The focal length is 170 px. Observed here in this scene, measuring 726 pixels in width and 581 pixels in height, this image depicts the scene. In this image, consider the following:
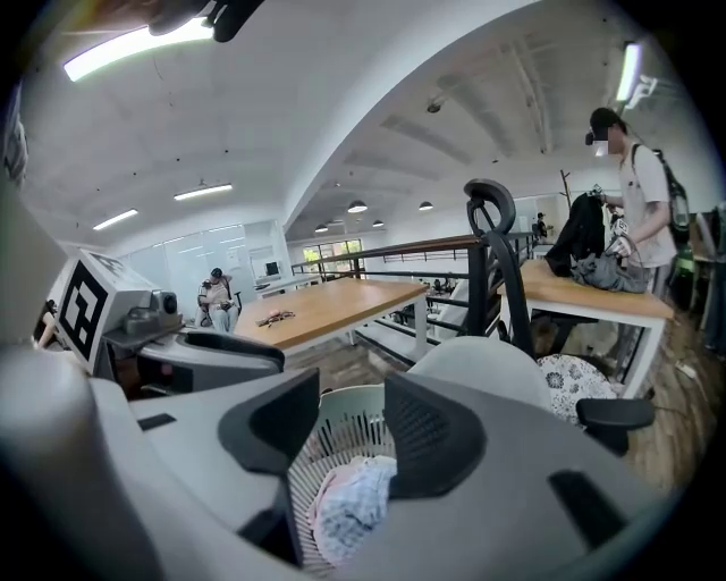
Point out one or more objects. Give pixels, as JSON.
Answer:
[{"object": "person", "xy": [634, 193]}, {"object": "clothes", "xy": [348, 508]}]

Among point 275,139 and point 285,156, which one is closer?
point 275,139

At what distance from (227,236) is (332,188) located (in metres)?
3.098

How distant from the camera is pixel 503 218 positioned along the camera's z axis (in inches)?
11.63

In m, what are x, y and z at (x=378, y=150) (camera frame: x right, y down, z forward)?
(0.550, -3.367, 3.440)

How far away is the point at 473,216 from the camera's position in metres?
0.447

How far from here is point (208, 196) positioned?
3.020m

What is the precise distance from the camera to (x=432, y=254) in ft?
20.210

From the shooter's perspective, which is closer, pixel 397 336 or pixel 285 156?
pixel 397 336

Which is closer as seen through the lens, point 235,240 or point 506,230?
point 506,230

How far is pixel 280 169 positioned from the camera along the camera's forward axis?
11.462 ft

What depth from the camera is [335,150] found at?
1.495 metres

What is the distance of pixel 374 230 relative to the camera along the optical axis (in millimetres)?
6203

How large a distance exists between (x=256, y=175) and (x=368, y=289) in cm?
456.2

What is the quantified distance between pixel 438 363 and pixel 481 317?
81.5 cm

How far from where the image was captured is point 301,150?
2237 mm

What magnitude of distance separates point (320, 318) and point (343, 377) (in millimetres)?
993

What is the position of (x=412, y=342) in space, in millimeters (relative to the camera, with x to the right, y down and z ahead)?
(538, 490, 1544)
